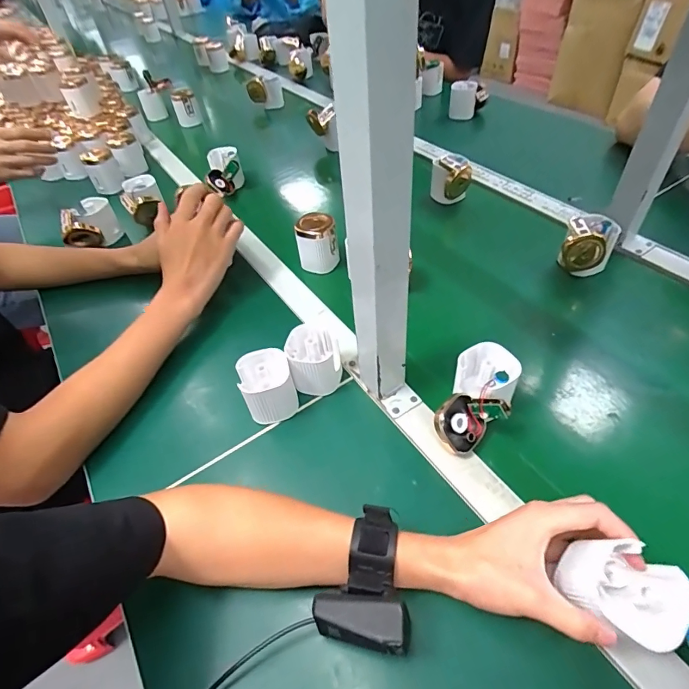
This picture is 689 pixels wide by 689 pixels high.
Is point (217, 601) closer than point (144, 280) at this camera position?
Yes

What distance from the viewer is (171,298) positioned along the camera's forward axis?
1.779 ft

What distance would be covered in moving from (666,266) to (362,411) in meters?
0.492

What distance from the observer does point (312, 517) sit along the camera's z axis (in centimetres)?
34.3

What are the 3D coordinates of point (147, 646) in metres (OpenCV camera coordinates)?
(-0.152, 0.232, 0.327)

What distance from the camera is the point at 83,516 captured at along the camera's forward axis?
0.960ft

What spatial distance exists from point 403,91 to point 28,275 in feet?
2.210

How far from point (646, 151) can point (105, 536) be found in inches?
27.63

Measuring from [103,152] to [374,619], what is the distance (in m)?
0.972

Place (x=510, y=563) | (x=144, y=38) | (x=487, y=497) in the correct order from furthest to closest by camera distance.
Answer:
(x=144, y=38)
(x=487, y=497)
(x=510, y=563)

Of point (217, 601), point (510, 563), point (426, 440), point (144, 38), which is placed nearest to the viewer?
point (510, 563)

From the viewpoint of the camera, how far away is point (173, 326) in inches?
21.49

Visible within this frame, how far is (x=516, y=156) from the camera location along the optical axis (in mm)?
989

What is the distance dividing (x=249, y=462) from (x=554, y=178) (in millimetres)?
921

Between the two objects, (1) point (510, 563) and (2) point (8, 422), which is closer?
(1) point (510, 563)

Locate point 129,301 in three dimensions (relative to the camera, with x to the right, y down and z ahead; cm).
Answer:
(-35.0, -7.0, 69.4)

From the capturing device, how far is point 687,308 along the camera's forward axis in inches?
22.78

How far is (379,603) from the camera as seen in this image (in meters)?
0.303

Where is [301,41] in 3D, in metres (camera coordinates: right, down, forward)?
(-0.143, -0.999, 1.403)

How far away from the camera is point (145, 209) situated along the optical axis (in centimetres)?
75.6

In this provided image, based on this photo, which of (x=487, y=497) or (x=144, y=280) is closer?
(x=487, y=497)

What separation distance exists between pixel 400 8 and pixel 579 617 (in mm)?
372

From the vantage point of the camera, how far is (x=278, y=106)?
1.187 meters
